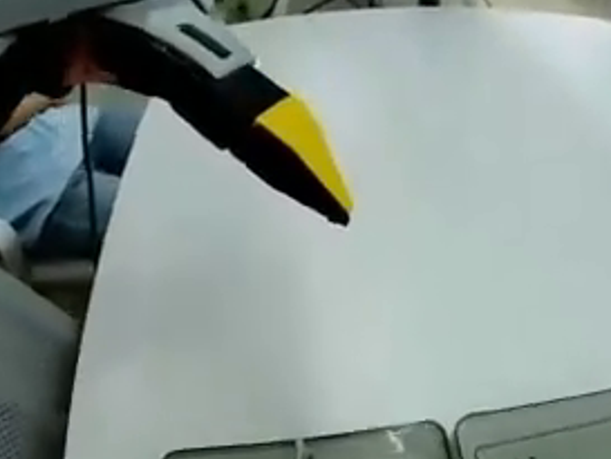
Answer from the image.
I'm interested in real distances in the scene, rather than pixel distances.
**Compute the norm of the vector from the point at <41, 200> to the point at <142, 448>.**
27.6 inches

**Compute the norm of the vector from the point at <495, 274> to the point at <553, 341>.**
2.2 inches

**Compute the norm of the vector from the point at <439, 135> to the point at <34, 16>.**
12.4 inches

**Quick one: depth of the point at <34, 16>?**
5.9 inches

**depth of the point at <553, 341>**
9.2 inches

